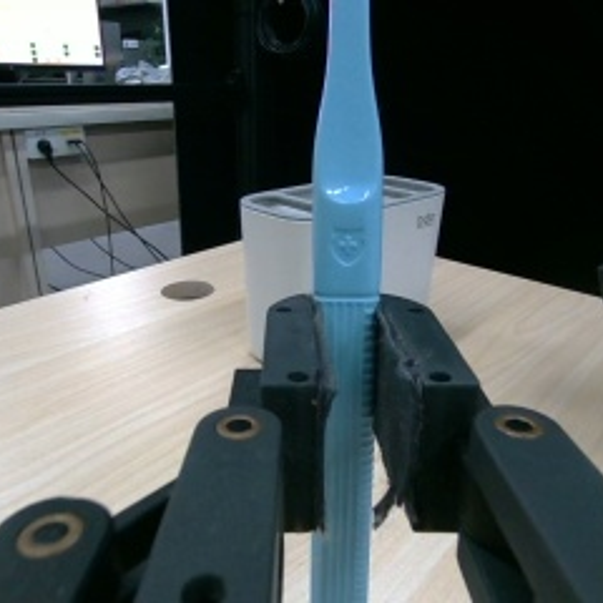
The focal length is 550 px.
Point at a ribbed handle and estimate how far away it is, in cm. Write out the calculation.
Location: (347, 415)
Edge pixels: (317, 301), (378, 301)
Size in pixels = 378 − 317 = 61 px
Physical size ≈ 1.0 cm
Distance from the camera = focal length × physical size / size in pixels = 550 × 1.0 / 61 = 9.0 cm
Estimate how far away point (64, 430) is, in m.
0.307
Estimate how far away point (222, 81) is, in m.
1.349
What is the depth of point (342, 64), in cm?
8.4
